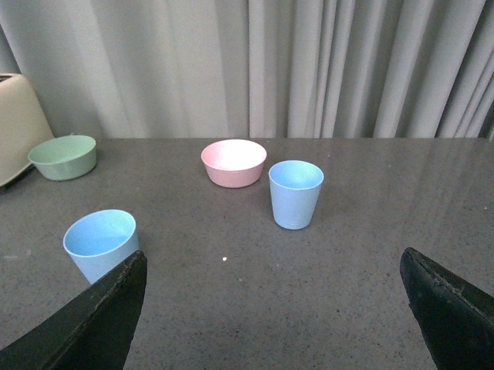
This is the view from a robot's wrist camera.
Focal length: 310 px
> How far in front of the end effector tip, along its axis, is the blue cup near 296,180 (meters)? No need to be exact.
0.34
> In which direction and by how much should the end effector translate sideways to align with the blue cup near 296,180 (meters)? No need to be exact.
0.07 to the right
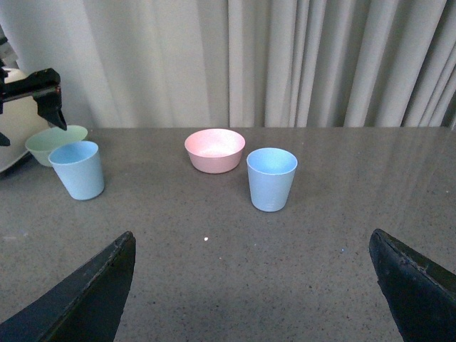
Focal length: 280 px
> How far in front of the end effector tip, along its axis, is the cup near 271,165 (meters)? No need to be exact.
0.35
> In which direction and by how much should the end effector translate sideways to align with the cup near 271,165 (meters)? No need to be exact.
0.06 to the right
